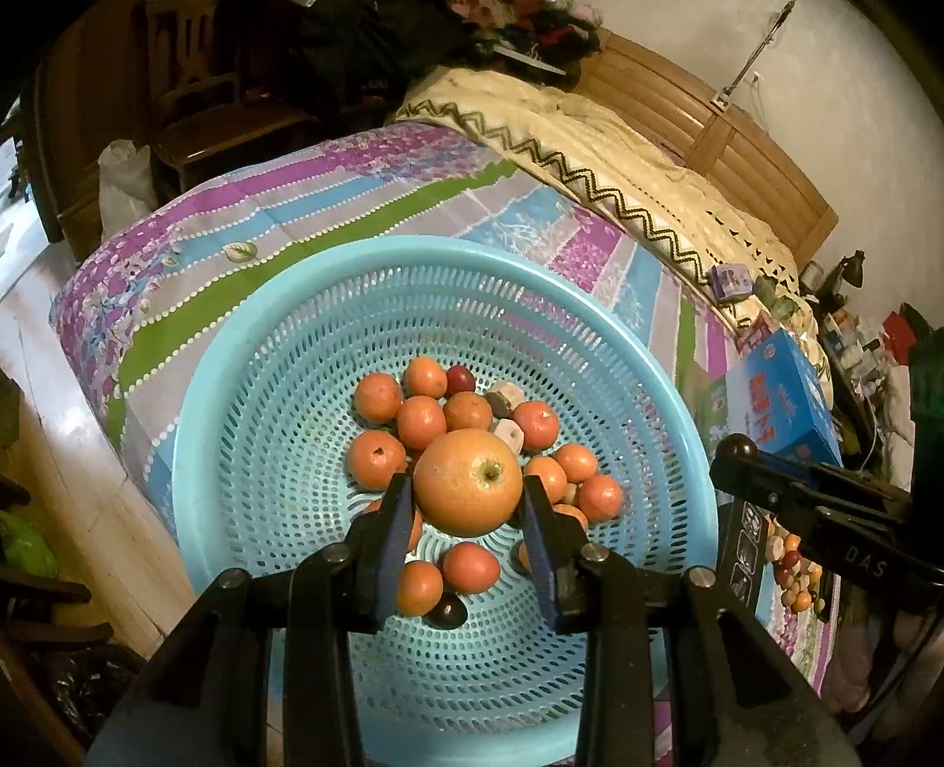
What's the spatial distance between the light blue perforated basket at 248,366 and the orange fruit at 466,481? -> 0.144 m
What would you say the width of the orange fruit at 466,481 is? -> 0.036 m
Camera distance of the orange fruit at 466,481? -> 0.103 m
Out of the light blue perforated basket at 248,366 and the striped bedspread at 283,213, which is closer in? -> the light blue perforated basket
